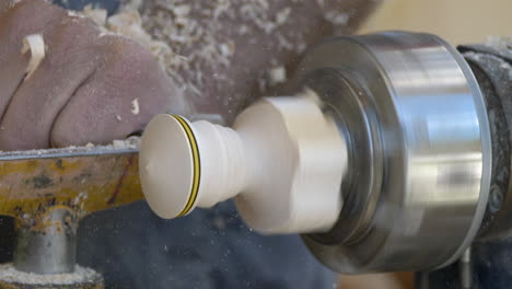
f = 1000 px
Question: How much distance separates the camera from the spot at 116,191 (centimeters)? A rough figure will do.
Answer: 41 centimeters

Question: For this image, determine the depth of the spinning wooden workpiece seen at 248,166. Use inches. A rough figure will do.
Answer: 14 inches

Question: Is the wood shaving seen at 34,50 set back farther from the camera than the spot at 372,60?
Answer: Yes

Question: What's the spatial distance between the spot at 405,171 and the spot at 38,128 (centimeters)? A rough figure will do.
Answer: 18 centimeters

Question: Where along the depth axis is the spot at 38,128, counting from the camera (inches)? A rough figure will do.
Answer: 17 inches

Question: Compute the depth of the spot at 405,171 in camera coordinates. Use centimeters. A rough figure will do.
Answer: 33 centimeters

